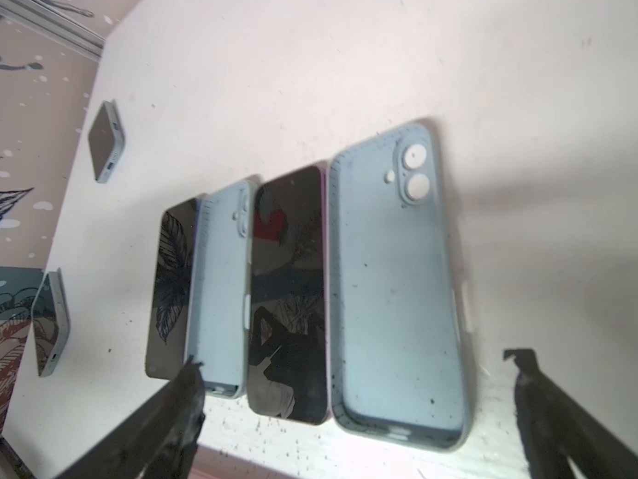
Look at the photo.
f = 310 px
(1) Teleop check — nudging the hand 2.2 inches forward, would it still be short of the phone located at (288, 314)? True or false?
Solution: True
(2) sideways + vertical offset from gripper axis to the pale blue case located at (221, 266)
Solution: 4.5 inches to the left, 3.0 inches down
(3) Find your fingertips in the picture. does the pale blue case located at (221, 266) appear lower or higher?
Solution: Higher
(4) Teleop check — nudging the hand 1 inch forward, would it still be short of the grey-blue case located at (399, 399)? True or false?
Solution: True
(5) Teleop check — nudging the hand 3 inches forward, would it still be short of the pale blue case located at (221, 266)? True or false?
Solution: True
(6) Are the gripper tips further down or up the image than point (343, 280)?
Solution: Down
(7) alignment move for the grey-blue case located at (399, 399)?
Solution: 0.8 inches to the right, 2.6 inches down
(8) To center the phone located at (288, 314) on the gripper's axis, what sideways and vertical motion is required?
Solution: 1.7 inches to the left, 2.6 inches down
